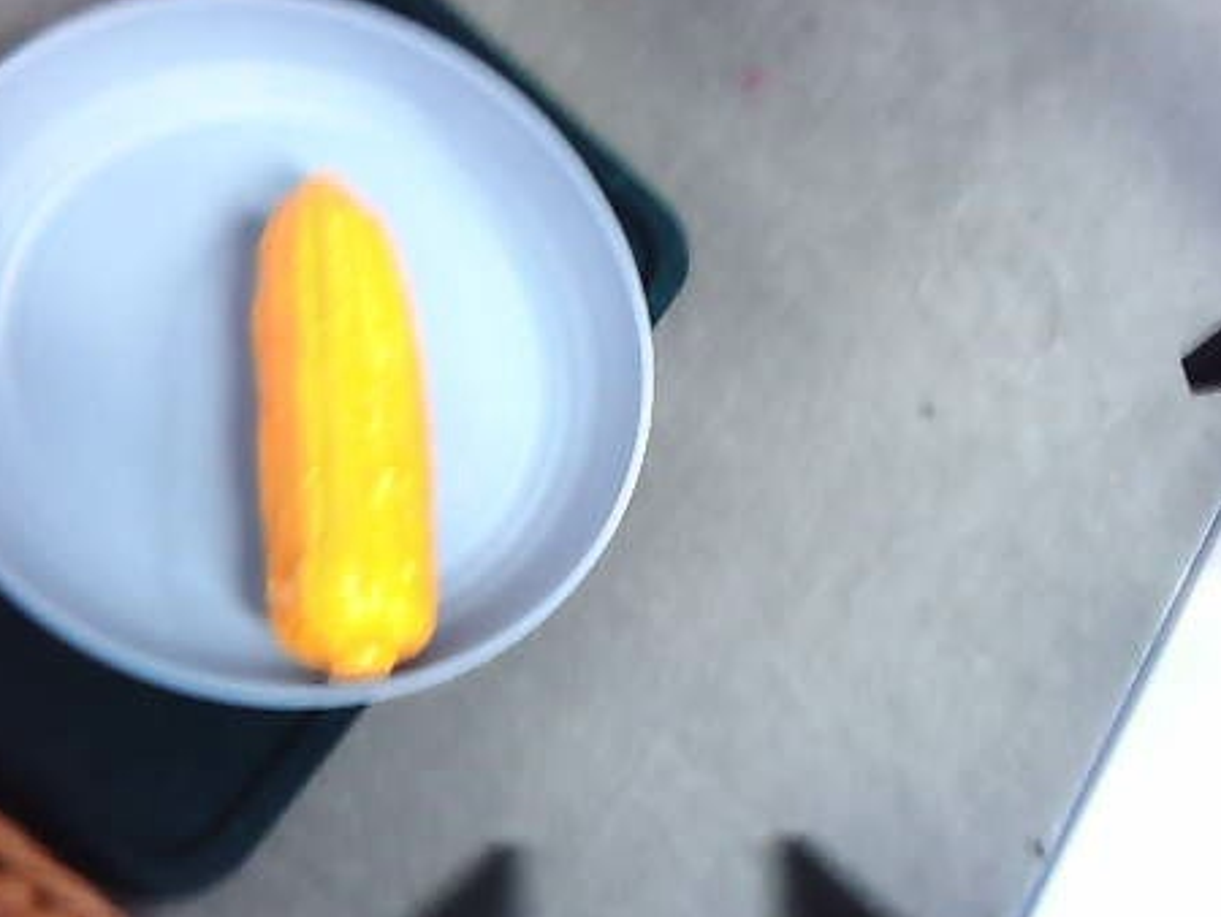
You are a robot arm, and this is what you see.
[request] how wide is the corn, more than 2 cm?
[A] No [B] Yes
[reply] B
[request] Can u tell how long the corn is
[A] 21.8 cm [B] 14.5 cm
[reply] B
